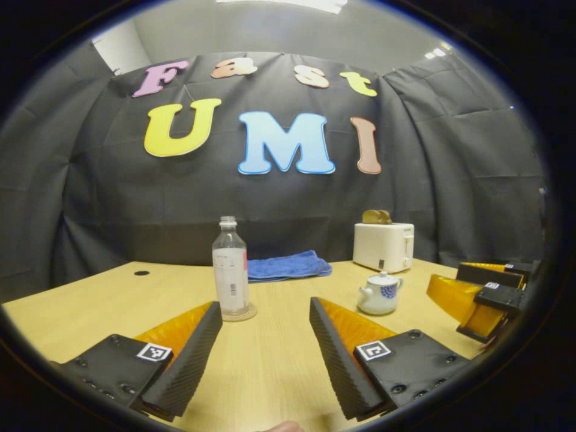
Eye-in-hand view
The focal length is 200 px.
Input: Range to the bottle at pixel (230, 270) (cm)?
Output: 32.6
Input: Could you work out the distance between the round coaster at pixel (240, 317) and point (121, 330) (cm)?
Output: 24.3
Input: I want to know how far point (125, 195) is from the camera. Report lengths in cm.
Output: 59.0
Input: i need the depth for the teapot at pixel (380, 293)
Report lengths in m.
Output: 0.300
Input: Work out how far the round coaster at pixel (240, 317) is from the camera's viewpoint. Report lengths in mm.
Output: 319
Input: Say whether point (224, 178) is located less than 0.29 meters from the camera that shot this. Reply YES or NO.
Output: NO
